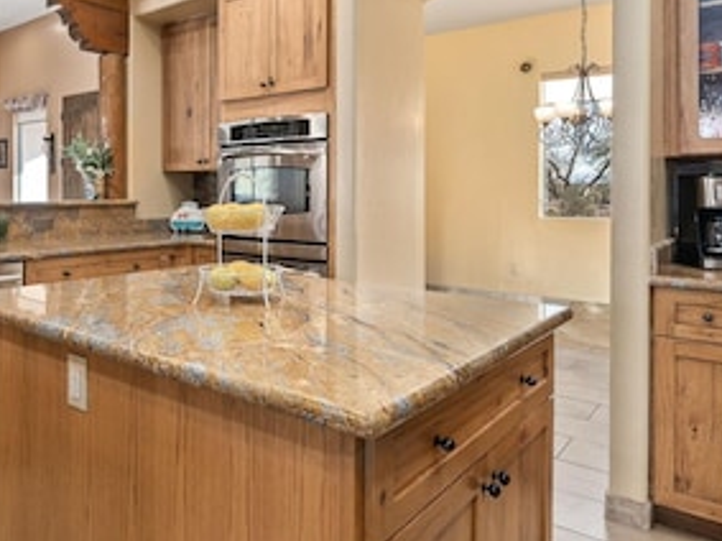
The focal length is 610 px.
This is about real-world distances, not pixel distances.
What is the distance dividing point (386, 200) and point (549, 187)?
341 cm

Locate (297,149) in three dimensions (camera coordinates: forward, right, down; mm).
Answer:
(3392, -386, -691)

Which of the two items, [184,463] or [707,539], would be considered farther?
[707,539]

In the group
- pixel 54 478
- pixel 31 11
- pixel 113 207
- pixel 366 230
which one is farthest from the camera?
pixel 31 11

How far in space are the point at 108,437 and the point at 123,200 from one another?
320cm

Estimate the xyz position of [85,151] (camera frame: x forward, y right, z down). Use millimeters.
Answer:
(3951, -1963, -829)

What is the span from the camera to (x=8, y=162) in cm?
689

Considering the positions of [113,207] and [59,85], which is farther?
[59,85]

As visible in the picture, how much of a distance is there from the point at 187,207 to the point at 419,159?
160 centimetres

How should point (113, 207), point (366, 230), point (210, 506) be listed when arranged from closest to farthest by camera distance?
1. point (210, 506)
2. point (366, 230)
3. point (113, 207)

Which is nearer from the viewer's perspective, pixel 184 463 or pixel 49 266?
pixel 184 463

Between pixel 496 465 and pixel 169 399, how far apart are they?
0.69 metres

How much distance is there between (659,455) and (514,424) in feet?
4.68

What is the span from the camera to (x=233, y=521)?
3.58 ft

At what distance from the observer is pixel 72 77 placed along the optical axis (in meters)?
6.11

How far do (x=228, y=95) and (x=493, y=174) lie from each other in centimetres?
371

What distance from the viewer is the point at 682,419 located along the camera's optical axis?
2655 millimetres

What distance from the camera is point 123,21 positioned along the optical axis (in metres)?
4.00

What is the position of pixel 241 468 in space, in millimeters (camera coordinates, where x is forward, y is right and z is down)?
(1070, -216, 323)

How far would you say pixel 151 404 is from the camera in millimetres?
1178

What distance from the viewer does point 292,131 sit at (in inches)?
134

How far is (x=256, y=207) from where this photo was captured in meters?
1.45

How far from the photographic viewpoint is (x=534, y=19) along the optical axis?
243 inches
